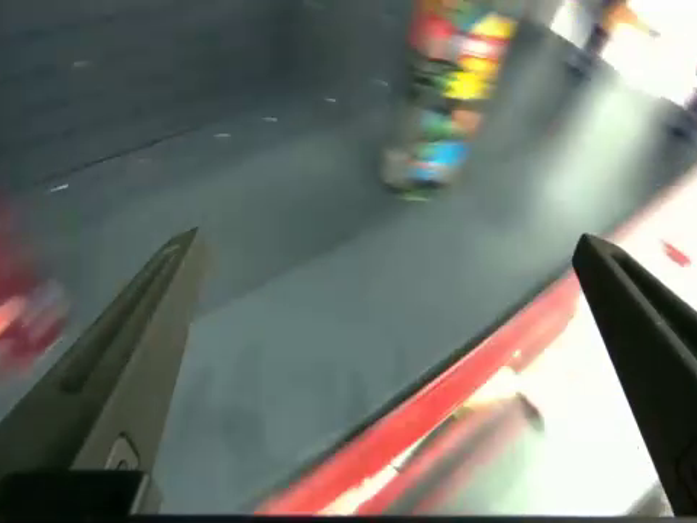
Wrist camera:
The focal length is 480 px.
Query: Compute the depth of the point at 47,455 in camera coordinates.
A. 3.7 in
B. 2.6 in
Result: B
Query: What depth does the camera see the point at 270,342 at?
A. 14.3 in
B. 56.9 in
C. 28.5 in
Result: A
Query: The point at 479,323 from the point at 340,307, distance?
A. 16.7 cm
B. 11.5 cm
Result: B
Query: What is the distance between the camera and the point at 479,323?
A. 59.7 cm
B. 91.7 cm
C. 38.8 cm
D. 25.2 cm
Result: C
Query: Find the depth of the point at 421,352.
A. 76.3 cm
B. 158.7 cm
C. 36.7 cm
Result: C
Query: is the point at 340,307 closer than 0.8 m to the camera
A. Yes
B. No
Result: A
